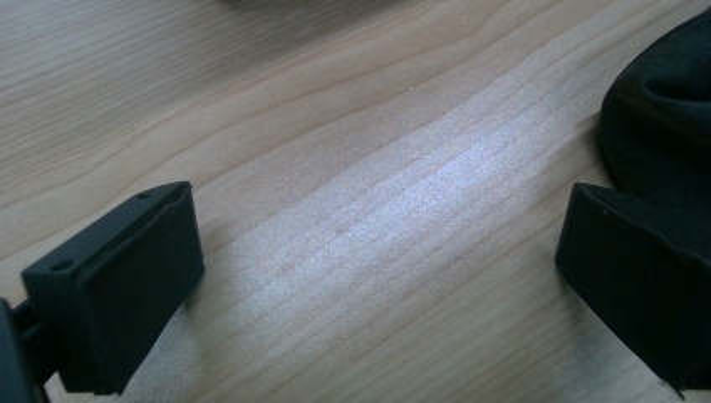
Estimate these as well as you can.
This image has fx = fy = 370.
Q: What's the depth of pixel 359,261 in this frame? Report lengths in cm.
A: 9.9
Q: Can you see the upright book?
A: nope
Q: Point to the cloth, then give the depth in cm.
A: 669,118, 8.8 cm
